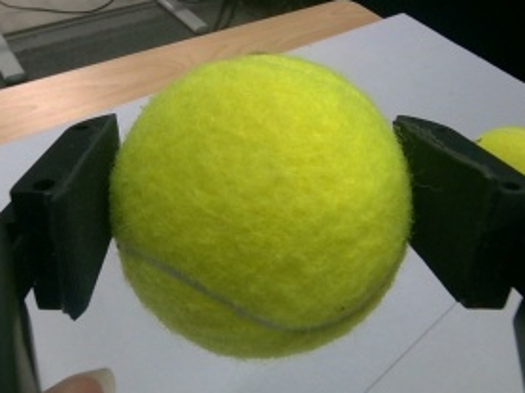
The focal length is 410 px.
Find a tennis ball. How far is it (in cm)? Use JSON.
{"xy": [259, 201], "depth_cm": 5.9}
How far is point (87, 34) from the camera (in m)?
1.716
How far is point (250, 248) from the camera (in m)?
0.060
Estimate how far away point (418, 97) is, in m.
0.451
